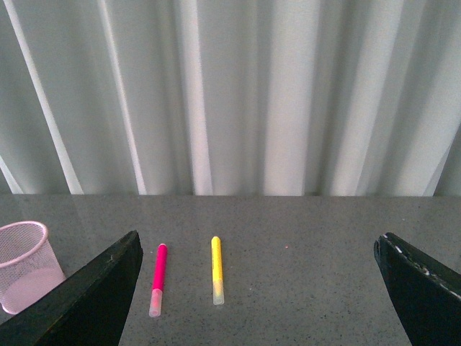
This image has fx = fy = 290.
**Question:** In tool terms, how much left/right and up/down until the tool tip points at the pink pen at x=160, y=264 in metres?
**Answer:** Left 0.121 m, down 0.282 m

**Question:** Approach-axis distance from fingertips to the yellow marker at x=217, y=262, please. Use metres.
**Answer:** 0.255 m

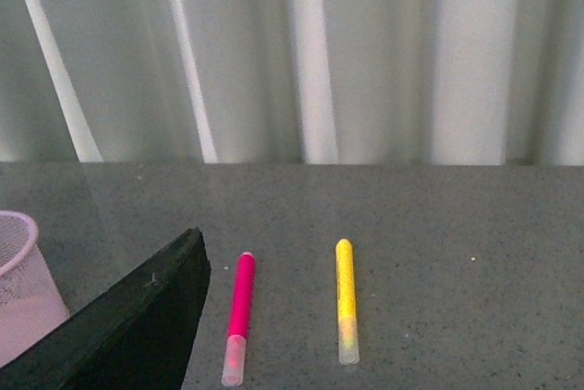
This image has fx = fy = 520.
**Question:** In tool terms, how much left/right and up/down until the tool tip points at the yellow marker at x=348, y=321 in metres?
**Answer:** Left 0.027 m, down 0.283 m

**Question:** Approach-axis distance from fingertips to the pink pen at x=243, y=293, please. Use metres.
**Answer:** 0.246 m

